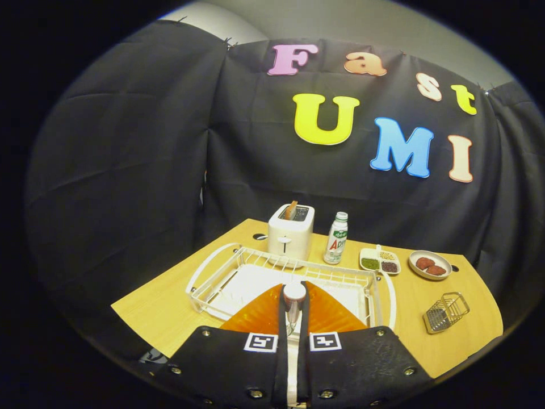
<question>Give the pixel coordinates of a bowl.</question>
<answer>x=429, y=264</answer>
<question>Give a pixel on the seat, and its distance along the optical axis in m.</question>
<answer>I can't find the seat in this picture.</answer>
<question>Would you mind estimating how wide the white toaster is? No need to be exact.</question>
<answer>~0.12 m</answer>
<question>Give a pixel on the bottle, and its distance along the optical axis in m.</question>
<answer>x=336, y=239, 0.54 m</answer>
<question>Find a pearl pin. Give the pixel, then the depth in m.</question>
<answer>I can't spot any pearl pin.</answer>
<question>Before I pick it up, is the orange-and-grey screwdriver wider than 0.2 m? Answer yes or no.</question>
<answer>This image doesn't seem to have an orange-and-grey screwdriver in it.</answer>
